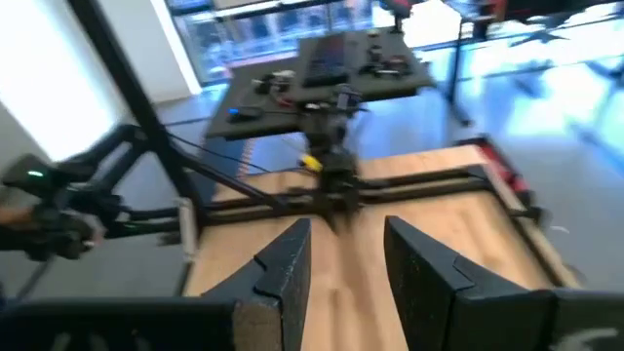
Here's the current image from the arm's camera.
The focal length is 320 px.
Kindly provide the distance between the surface at x=475, y=88 and the surface at x=340, y=112. Roughly is fine. Use a full sentence. The distance of the surface at x=475, y=88 from the surface at x=340, y=112 is about 269 centimetres.
Which is nearest the camera out of the surface at x=501, y=329 and the surface at x=522, y=36? Use a full sentence. Measured from the camera, the closer of the surface at x=501, y=329 and the surface at x=522, y=36 is the surface at x=501, y=329.
Judging by depth only, is the surface at x=555, y=117 nearer to the viewer than the surface at x=154, y=60? (Y/N) Y.
distance from camera to the surface at x=475, y=88? Roughly is fine. Use a full sentence. The estimated depth of the surface at x=475, y=88 from the camera is 294 centimetres.
